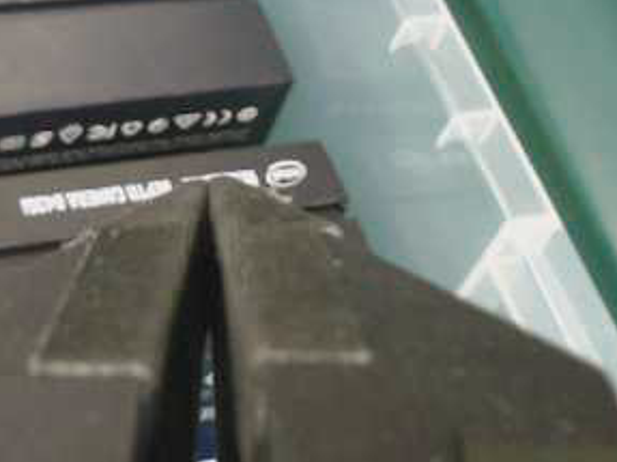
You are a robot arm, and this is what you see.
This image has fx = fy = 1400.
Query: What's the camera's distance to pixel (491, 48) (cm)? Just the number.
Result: 57.0
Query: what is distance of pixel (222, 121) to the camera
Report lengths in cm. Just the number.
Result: 37.6
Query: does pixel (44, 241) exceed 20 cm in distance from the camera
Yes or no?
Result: Yes
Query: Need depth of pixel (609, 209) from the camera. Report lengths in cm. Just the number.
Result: 52.8
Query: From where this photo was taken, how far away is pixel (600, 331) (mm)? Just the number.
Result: 302
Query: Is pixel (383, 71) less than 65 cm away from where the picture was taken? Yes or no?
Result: Yes
